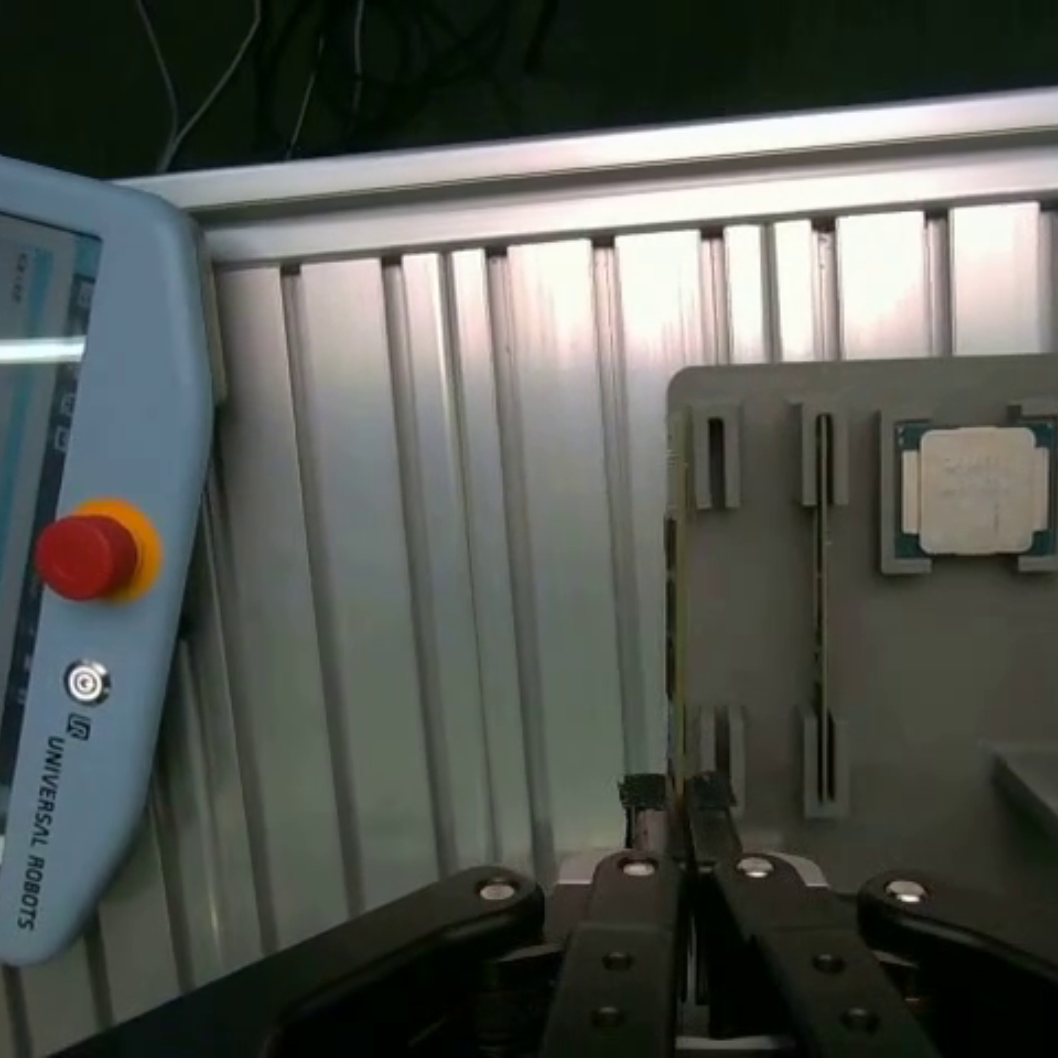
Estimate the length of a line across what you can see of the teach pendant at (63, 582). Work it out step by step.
True size ≈ 28.7 cm
Edges: (63, 173), (63, 948)
Size in the image = 948 − 173 = 775 px
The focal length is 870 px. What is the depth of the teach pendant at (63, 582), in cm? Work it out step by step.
Depth = focal length × true size / size in the image = 870 × 28.7 / 775 = 32.2 cm
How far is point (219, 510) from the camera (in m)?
0.345
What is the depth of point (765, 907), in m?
0.099
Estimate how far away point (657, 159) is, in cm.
31.3
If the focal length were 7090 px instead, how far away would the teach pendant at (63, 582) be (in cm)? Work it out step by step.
Depth = focal length × true size / size in the image = 7090 × 28.7 / 775 = 262.6 cm
